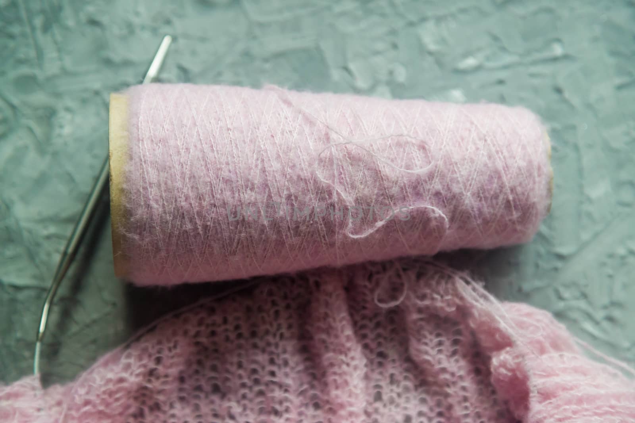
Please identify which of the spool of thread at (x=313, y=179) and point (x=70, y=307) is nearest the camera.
The spool of thread at (x=313, y=179), it seems.
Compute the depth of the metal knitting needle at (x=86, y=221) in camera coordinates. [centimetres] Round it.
Depth: 22 centimetres.
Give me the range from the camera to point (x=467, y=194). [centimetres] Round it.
Roughly 20 centimetres from the viewpoint.
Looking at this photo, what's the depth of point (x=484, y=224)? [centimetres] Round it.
21 centimetres from the camera.
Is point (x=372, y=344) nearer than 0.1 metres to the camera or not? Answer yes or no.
No
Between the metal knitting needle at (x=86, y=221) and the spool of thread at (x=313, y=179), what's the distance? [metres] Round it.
Estimated: 0.10 metres.
